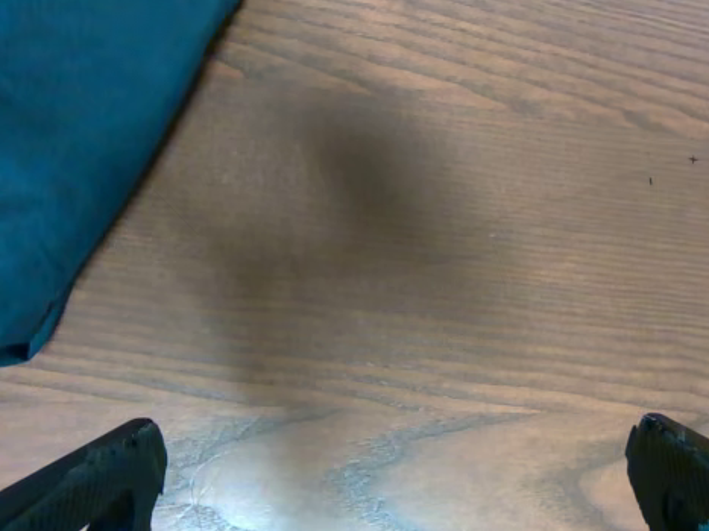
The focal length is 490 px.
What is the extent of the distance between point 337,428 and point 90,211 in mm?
153

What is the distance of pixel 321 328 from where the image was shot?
257 mm

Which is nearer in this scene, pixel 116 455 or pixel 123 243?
pixel 116 455

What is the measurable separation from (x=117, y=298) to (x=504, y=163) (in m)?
0.223

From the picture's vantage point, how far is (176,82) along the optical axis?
252mm

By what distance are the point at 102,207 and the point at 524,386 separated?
22.7 centimetres

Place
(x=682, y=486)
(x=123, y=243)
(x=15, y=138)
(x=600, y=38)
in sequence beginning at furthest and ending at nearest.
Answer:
1. (x=600, y=38)
2. (x=123, y=243)
3. (x=15, y=138)
4. (x=682, y=486)

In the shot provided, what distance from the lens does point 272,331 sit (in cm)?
25.4

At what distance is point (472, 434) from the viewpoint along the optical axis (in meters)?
0.250

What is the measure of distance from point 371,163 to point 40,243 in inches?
6.40

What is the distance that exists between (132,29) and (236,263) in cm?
12.4

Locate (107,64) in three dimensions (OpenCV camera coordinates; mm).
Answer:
(-116, -95, 242)

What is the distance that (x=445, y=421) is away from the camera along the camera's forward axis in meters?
0.251

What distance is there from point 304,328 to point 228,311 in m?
0.039

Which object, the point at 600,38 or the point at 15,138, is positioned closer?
the point at 15,138

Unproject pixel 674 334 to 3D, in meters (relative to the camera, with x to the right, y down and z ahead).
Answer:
(0.189, 0.041, 0.273)

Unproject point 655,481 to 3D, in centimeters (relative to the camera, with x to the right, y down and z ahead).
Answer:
(5.2, 3.7, 8.0)

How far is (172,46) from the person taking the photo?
0.252m

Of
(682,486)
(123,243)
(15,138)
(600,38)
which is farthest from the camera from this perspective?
(600,38)

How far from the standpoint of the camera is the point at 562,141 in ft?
0.973

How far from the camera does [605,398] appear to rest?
0.854 ft

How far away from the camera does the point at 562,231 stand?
0.926 feet

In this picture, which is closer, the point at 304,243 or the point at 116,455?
the point at 116,455
